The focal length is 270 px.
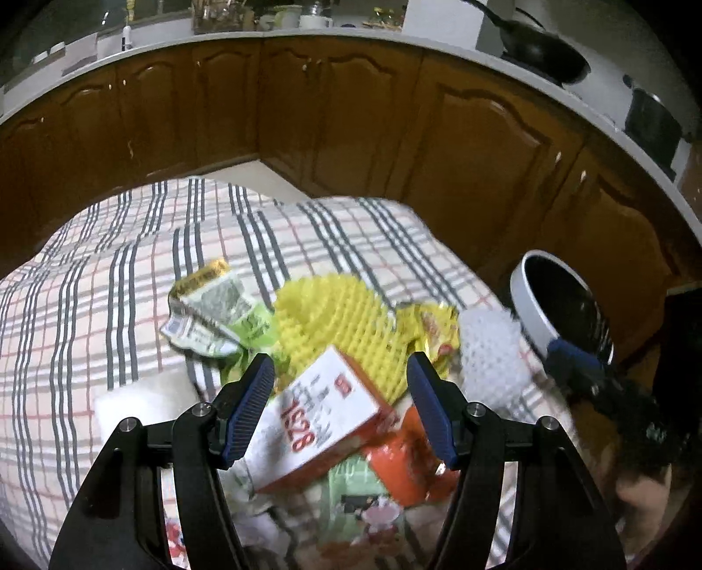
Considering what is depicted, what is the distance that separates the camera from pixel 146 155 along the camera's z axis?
0.927 metres

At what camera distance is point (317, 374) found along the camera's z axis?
0.135m

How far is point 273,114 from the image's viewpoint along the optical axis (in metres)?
1.081

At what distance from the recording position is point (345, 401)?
119mm

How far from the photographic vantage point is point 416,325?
0.188m

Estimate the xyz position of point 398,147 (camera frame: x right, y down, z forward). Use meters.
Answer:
(0.178, -0.426, 0.724)

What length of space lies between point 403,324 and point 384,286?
7.0 cm

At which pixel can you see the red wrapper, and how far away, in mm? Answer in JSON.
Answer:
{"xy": [412, 464], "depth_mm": 130}

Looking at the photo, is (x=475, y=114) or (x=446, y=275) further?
(x=475, y=114)

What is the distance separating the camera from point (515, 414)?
0.190 m

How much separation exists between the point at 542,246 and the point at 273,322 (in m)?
0.653

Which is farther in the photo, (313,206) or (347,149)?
(347,149)

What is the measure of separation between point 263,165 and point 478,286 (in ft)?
4.620

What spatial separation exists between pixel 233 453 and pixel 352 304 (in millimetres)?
127

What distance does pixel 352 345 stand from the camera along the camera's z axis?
0.165m

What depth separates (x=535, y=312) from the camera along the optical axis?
9.57 inches

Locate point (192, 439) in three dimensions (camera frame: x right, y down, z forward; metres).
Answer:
(-0.041, 0.042, 0.060)

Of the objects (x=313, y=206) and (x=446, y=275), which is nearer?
(x=446, y=275)
